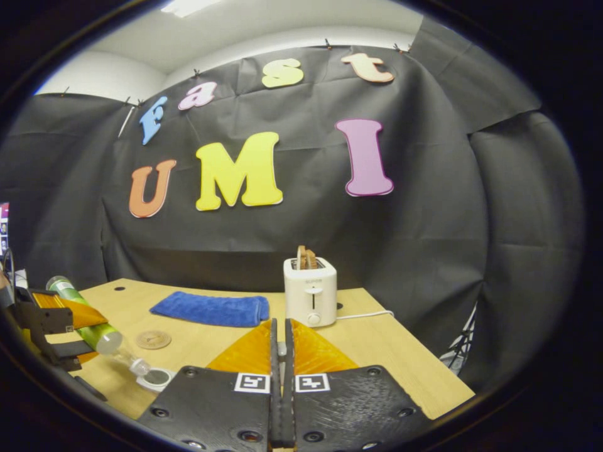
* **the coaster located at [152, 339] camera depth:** 29.7 centimeters.
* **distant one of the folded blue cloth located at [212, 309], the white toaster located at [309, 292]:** The folded blue cloth.
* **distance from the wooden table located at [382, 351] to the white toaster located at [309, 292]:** 21.5 centimeters.
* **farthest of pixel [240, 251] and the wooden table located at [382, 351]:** Pixel [240, 251].
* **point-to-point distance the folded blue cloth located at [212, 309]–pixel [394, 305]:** 58.5 centimeters.
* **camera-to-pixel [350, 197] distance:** 61.3 centimeters.
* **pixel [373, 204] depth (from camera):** 60.0 centimeters.
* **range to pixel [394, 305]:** 59.4 centimeters.
